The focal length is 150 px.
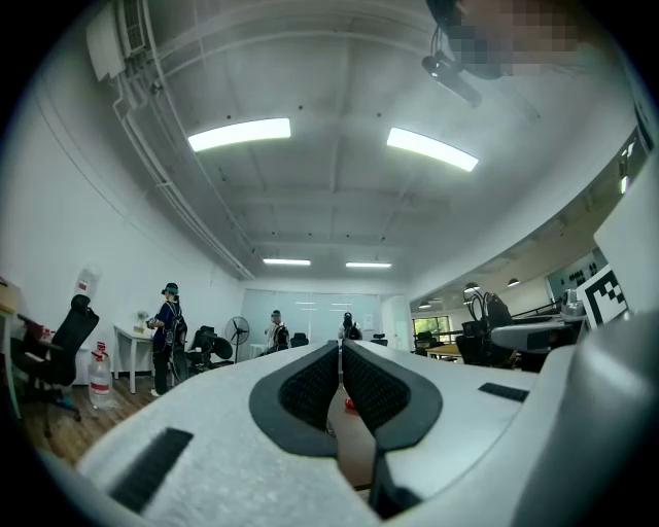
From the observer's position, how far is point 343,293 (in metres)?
4.700

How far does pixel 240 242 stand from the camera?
3.827m

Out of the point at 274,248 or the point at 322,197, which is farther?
the point at 274,248

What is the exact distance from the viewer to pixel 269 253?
4816mm

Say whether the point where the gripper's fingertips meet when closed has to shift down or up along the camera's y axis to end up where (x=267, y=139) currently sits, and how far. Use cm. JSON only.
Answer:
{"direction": "up", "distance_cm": 200.0}

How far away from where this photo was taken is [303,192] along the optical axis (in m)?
2.936

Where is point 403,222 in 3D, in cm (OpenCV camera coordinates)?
(177.0, -105.9, 373.1)

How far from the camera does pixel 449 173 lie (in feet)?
7.834

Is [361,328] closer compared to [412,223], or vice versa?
[412,223]

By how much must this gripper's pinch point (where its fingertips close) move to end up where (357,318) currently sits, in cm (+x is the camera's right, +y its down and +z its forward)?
(69.0, 155.3, 428.9)

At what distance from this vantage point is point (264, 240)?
4091 millimetres

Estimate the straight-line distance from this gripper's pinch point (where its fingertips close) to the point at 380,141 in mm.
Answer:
2842

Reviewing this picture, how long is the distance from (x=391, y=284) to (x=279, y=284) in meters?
3.611

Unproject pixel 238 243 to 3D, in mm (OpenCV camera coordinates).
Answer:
(-2768, -598, 4074)

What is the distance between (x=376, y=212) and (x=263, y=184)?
2540 millimetres

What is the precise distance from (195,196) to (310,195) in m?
2.305

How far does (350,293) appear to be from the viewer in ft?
15.465

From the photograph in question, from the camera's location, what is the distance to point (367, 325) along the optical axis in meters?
4.317

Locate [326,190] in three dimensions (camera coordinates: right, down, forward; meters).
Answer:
(-0.145, -1.495, 2.999)

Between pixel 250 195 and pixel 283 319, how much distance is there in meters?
3.337

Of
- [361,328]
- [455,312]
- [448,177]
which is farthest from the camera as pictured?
[455,312]

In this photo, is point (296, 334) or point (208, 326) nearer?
point (208, 326)

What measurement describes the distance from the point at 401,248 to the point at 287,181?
347.3cm

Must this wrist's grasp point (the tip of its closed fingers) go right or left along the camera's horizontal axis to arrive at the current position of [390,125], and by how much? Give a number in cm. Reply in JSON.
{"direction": "right", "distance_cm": 81.8}

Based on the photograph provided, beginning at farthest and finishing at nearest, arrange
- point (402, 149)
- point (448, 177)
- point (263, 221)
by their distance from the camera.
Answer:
point (263, 221), point (448, 177), point (402, 149)

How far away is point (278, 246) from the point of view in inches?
177.90

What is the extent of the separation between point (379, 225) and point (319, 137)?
2.568 m
